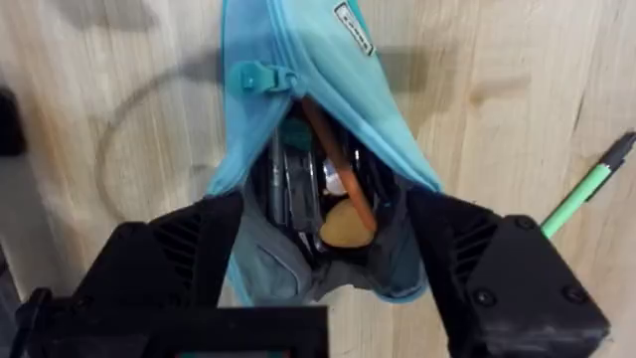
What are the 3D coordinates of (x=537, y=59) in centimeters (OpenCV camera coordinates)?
(15.7, -8.4, 26.5)

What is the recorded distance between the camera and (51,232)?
27.8 centimetres

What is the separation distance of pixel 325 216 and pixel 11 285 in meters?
0.26

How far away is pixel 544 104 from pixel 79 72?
333 millimetres

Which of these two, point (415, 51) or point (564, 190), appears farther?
point (564, 190)

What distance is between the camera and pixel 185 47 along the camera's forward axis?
9.52 inches

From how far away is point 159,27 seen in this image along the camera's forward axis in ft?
0.78

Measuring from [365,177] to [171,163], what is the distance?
0.465ft

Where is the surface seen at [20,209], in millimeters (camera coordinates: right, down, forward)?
(-224, 26, 270)

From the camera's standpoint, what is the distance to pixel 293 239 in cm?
25.9

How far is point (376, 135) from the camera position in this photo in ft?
0.65

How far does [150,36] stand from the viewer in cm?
23.8

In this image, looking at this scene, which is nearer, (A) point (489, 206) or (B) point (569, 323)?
(B) point (569, 323)

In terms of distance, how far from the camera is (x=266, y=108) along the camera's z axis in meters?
0.20

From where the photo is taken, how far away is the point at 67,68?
9.44 inches

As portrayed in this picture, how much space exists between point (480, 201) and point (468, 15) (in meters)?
0.14

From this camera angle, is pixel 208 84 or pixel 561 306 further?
pixel 208 84

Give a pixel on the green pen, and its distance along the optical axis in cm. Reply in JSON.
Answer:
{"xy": [588, 186], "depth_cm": 29.6}
